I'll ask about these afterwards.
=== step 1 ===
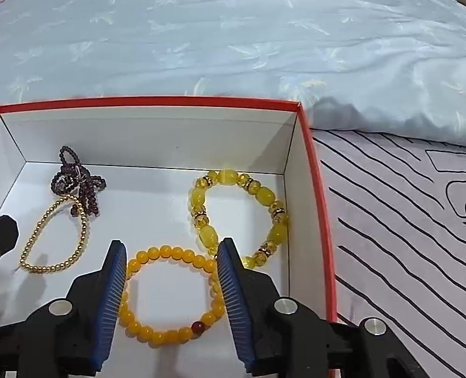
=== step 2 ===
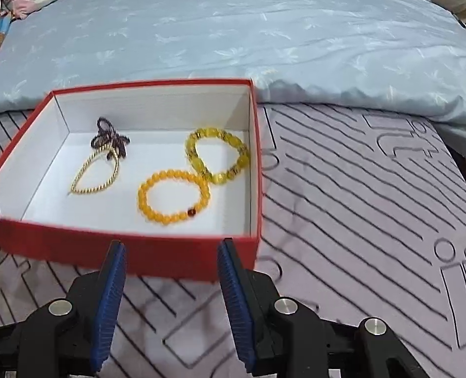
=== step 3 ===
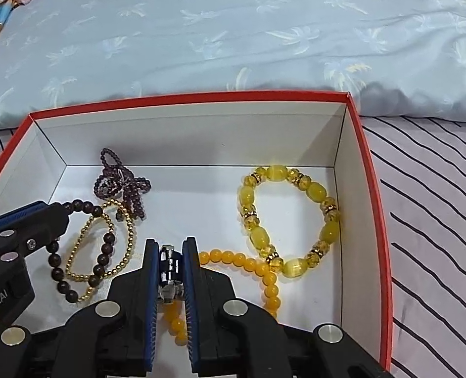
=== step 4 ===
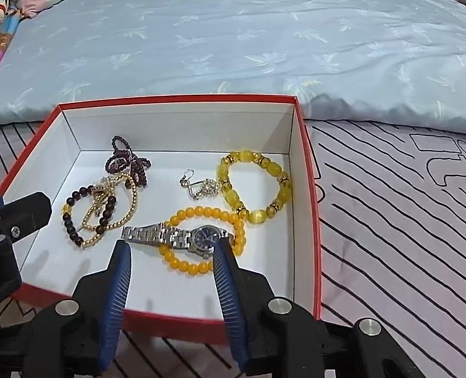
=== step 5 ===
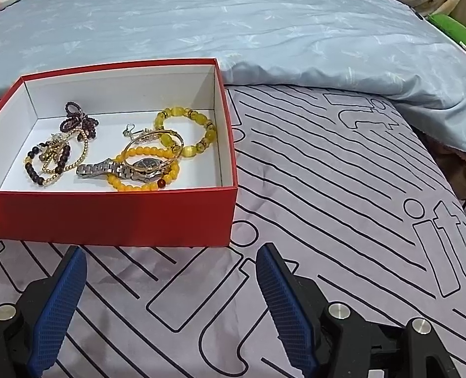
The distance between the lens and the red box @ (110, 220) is 19 cm.
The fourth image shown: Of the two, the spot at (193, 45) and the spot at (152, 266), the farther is the spot at (193, 45).
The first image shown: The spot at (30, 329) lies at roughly 6 cm from the camera.
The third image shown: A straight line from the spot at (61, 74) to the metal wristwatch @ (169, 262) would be 26 cm long.
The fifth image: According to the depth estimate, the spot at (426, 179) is 30 cm from the camera.
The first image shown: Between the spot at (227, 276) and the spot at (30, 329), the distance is 7 cm.
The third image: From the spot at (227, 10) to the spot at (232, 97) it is 20 cm.
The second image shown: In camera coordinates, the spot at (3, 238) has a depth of 20 cm.
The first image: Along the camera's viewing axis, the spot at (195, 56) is 27 cm out.
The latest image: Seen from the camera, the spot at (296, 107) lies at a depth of 36 cm.
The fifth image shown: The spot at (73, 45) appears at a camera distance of 38 cm.
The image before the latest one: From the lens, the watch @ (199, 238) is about 23 cm away.
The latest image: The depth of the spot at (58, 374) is 15 cm.
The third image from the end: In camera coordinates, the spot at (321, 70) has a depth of 22 cm.
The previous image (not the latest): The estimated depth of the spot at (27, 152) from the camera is 22 cm.
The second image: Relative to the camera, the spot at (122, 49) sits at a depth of 41 cm.
